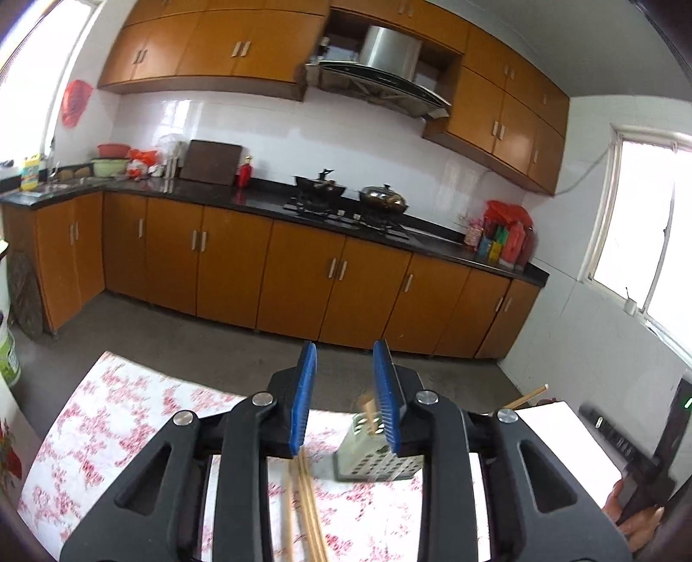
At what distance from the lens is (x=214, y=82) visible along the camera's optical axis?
116.5cm

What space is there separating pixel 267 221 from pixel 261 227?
1.70 inches

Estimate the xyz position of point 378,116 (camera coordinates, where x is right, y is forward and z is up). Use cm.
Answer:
(23.0, 158.7, 113.8)

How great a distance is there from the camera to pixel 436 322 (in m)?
1.60

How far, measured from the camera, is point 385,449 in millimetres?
260

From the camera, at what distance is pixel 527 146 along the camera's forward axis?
1389 mm

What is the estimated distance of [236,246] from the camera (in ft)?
4.15

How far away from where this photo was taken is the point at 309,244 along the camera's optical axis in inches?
51.65

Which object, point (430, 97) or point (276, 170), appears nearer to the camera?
point (430, 97)

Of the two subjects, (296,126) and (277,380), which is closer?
(277,380)

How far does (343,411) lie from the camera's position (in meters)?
1.17

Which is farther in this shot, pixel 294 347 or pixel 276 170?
pixel 276 170

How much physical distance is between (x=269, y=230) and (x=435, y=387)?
1313 millimetres

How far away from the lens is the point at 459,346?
5.607ft

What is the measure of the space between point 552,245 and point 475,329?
0.91 m

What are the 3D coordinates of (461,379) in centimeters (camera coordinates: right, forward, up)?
(79.1, 161.5, -67.5)

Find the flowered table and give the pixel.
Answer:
[130,415]

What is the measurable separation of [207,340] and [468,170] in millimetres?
2148
